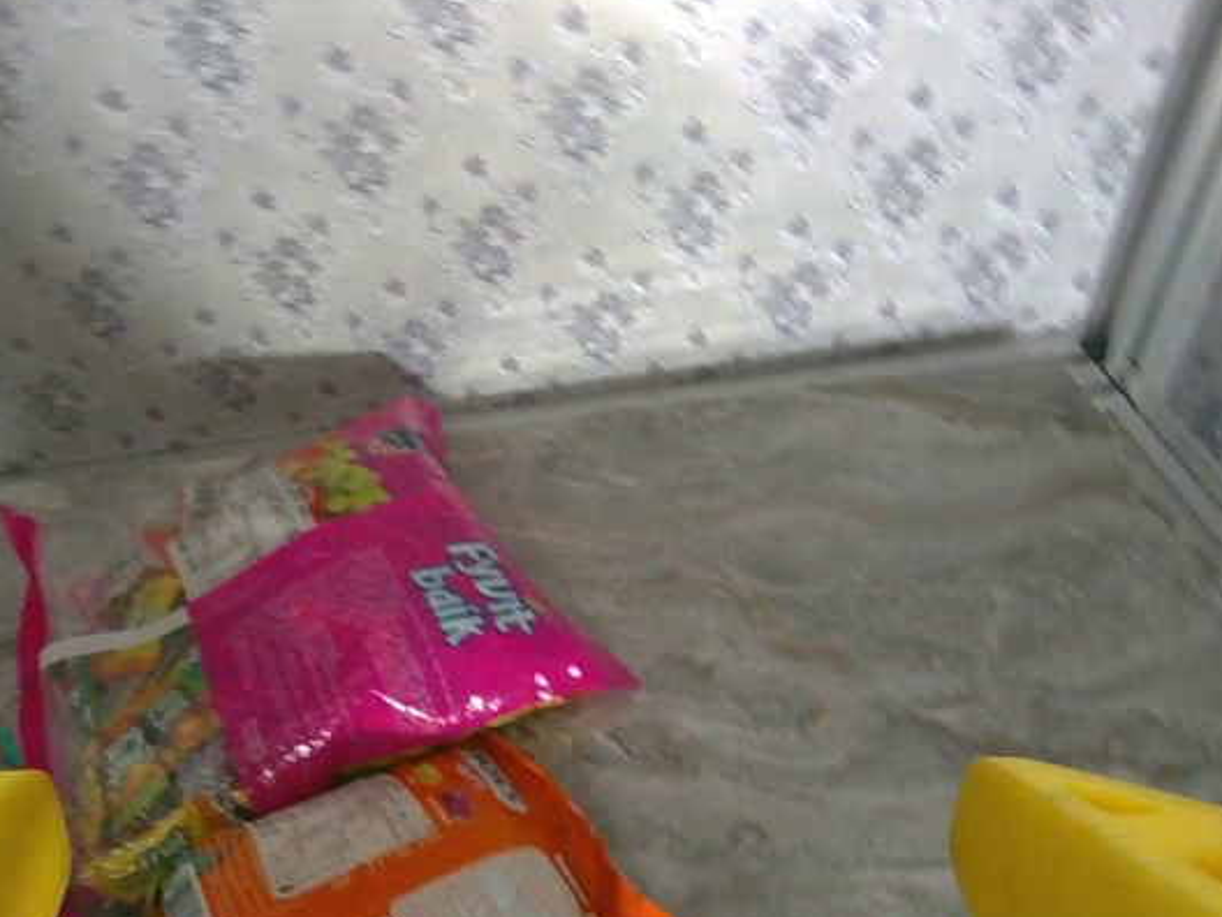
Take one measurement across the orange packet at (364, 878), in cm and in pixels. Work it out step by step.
Physical size ≈ 15.8 cm
Opposite edges: (170, 878), (623, 878)
Size in pixels = 623 - 170 = 453 px
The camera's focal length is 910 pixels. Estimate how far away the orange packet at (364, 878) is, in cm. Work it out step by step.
Depth = focal length * physical size / size in pixels = 910 * 15.8 / 453 = 31.7 cm
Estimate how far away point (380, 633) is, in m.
0.371
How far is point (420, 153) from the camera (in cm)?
47.2
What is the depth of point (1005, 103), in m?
0.463
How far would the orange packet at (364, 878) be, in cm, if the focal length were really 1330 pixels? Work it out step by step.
Depth = focal length * physical size / size in pixels = 1330 * 15.8 / 453 = 46.4 cm
